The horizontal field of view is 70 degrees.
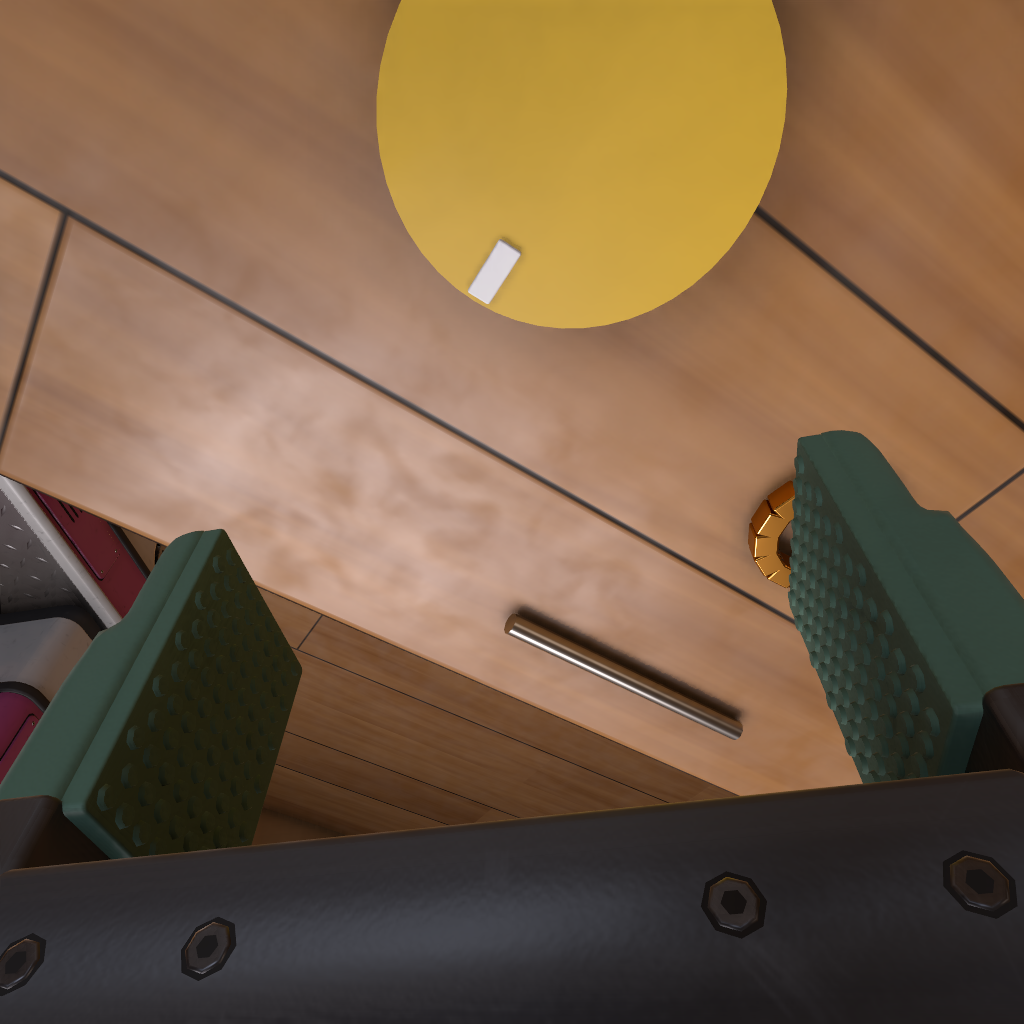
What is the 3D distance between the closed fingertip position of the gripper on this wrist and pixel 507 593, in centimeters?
19.7

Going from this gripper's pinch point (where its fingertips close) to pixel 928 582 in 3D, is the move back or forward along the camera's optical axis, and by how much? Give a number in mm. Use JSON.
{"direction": "back", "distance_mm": 46}

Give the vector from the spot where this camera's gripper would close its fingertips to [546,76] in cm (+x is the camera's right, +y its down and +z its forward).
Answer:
(0.7, -11.1, 3.9)

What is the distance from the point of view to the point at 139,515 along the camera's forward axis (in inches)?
11.84

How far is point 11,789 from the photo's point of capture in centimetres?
8.8

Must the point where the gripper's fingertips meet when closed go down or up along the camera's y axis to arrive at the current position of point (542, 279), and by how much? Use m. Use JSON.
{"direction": "up", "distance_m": 0.073}

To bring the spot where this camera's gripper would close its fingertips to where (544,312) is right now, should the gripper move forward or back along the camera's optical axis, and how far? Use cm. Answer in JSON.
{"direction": "forward", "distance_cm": 7.4}

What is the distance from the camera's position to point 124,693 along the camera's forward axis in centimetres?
9.8

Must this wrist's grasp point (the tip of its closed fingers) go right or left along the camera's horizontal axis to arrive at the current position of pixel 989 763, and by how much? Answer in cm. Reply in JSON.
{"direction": "right", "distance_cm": 4.7}

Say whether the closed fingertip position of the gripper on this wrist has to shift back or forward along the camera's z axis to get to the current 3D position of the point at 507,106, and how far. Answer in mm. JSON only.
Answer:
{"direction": "forward", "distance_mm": 43}

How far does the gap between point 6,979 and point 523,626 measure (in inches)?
10.63

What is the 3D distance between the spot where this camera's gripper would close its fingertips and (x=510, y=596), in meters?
0.198

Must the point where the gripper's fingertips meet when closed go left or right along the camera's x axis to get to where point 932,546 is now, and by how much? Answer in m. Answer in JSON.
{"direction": "right", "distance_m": 0.050}

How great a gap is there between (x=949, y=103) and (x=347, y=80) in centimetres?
17.0

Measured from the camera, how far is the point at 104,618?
40.98 inches

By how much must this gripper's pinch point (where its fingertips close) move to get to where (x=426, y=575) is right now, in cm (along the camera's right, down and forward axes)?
(-3.8, 1.8, 18.9)

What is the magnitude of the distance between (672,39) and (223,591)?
15.3 cm

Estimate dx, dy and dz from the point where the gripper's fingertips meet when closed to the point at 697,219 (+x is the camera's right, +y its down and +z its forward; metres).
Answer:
(0.047, -0.085, 0.058)

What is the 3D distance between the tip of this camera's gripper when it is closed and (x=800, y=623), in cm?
5.0

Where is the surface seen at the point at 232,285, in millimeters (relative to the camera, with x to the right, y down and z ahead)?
(-92, -75, 242)
